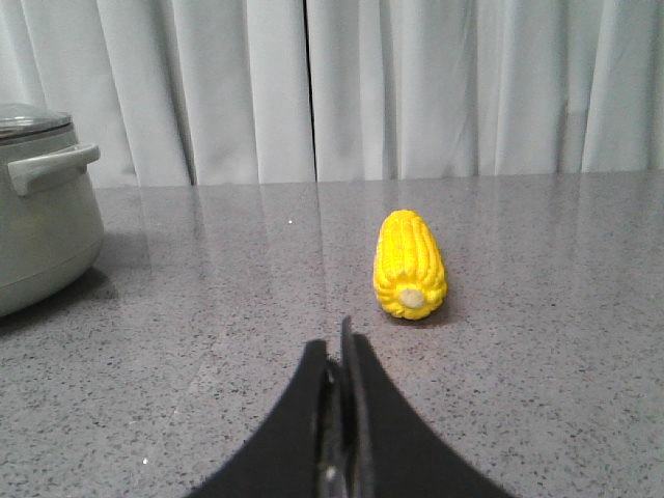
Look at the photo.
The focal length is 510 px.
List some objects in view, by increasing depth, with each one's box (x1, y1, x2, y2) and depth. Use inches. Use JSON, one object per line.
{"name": "yellow corn cob", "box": [374, 210, 447, 320], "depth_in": 13.5}
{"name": "gray pot with lid", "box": [0, 104, 104, 316], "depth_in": 15.5}
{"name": "white curtain", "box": [0, 0, 664, 187], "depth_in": 30.0}

